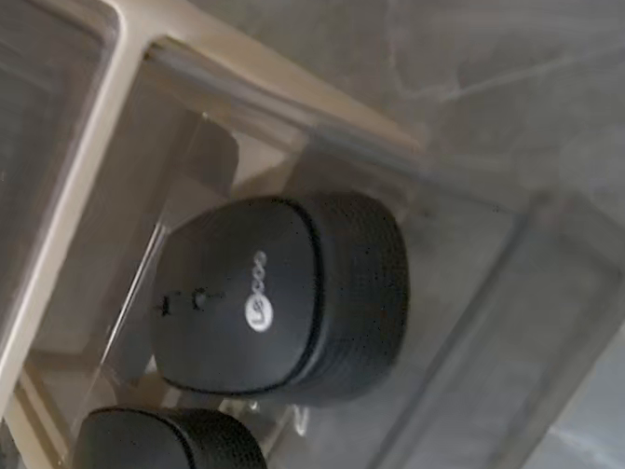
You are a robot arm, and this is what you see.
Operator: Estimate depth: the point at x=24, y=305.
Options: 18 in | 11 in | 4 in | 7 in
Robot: 7 in
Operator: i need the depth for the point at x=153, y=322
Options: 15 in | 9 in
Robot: 9 in
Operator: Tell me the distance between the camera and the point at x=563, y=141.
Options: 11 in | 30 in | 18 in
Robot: 11 in
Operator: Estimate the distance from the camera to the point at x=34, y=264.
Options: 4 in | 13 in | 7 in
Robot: 7 in
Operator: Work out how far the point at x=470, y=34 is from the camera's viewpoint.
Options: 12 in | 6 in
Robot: 12 in
